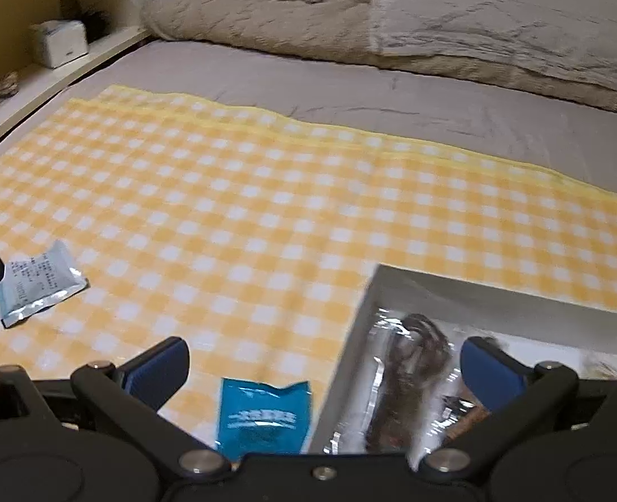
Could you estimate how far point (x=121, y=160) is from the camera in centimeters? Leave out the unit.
49.9
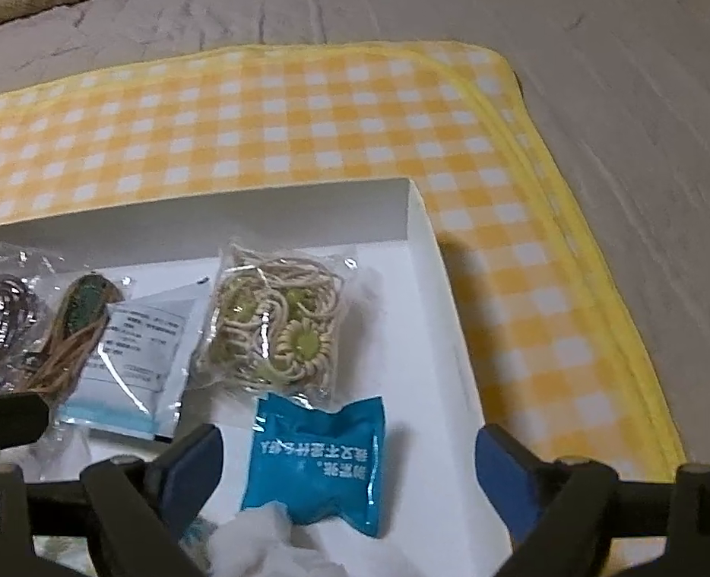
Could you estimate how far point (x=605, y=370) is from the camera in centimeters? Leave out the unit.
28.8
